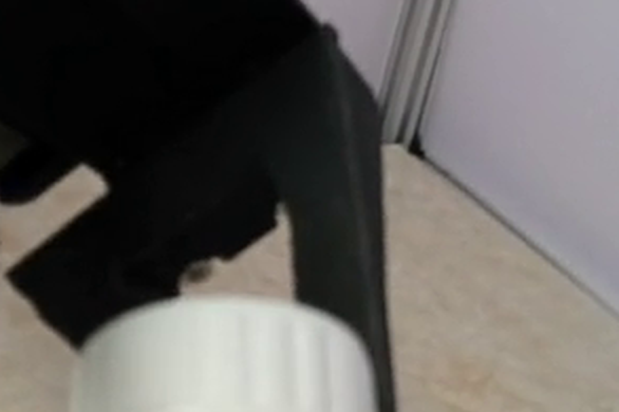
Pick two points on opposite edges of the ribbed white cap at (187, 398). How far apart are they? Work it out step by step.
Real size ≈ 2.8 cm
Edges: (73, 398), (373, 400)
Size in the image = sqrt((373 - 73)^2 + (400 - 398)^2) = 300 px
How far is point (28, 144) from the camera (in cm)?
18.4
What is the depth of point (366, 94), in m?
0.174
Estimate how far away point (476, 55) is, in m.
0.924
